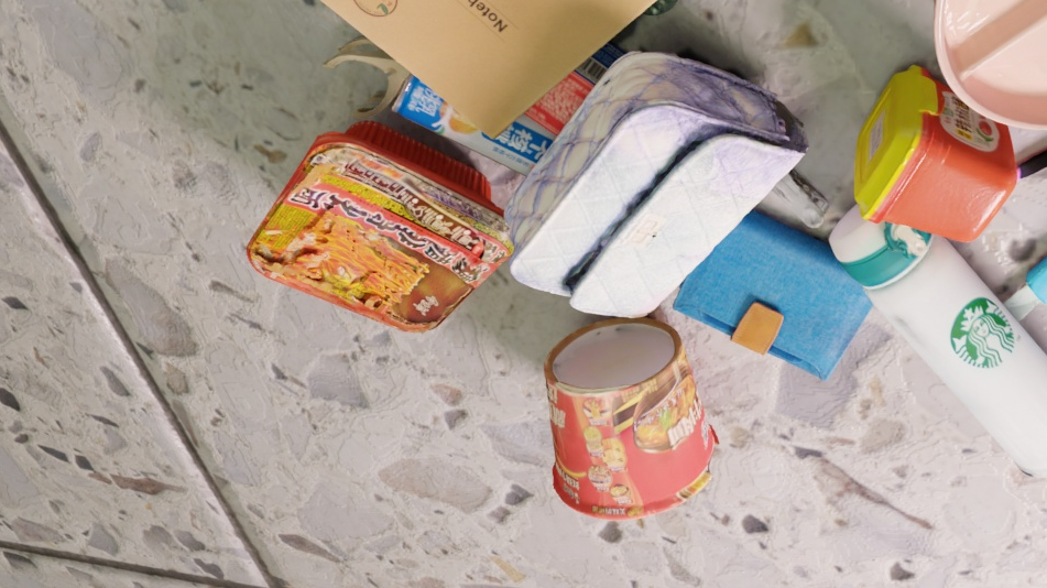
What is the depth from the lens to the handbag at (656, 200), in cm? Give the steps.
Edge pixels: (747, 81), (571, 308)
Physical size parallel to the image plane ≈ 18.9 cm
Size in pixels = sqrt((747 - 571)^2 + (308 - 81)^2) = 287 px
Focal length ≈ 1010 px
Distance from the camera = focal length * physical size / size in pixels = 1010 * 18.9 / 287 = 66.5 cm
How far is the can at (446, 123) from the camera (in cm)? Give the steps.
Edge pixels: (402, 88), (543, 155)
Physical size parallel to the image plane ≈ 10.9 cm
Size in pixels = sqrt((543 - 402)^2 + (155 - 88)^2) = 156 px
Distance from the camera = focal length * physical size / size in pixels = 1010 * 10.9 / 156 = 70.6 cm
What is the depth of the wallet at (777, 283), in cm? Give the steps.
Edge pixels: (702, 260), (856, 333)
Physical size parallel to the image plane ≈ 12.4 cm
Size in pixels = sqrt((856 - 702)^2 + (333 - 260)^2) = 170 px
Distance from the camera = focal length * physical size / size in pixels = 1010 * 12.4 / 170 = 73.7 cm
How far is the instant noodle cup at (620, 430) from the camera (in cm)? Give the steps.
Edge pixels: (630, 318), (630, 519)
Physical size parallel to the image plane ≈ 15.8 cm
Size in pixels = 519 - 318 = 201 px
Distance from the camera = focal length * physical size / size in pixels = 1010 * 15.8 / 201 = 79.4 cm
